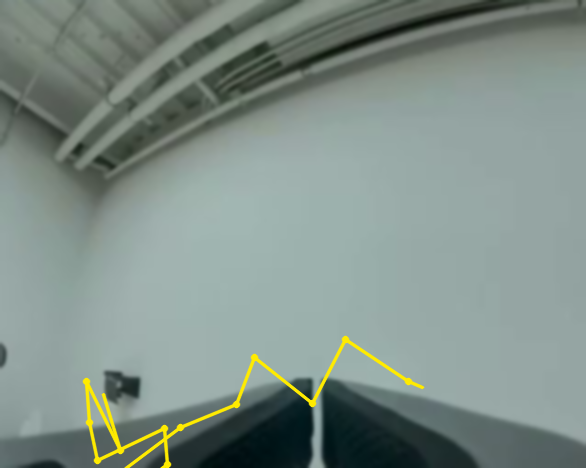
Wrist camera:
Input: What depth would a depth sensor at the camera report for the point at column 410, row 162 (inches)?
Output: 33.0 inches
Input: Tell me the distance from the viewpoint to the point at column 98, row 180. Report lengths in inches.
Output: 83.1 inches
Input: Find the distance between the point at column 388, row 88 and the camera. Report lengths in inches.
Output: 40.1 inches
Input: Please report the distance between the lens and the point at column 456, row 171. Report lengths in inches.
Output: 29.4 inches
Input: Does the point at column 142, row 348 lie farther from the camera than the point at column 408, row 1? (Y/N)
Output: Y
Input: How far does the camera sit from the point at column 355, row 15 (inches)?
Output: 39.6 inches
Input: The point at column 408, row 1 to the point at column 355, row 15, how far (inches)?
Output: 9.1 inches
